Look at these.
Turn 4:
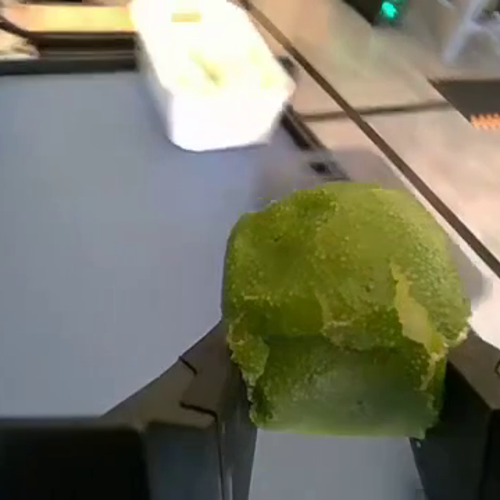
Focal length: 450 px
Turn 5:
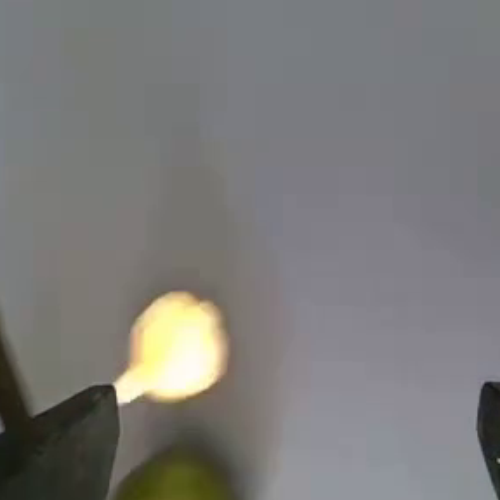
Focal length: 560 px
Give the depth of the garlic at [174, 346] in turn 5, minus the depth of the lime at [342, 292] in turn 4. 13.2 cm.
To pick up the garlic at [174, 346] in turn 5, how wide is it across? Around 3.9 cm.
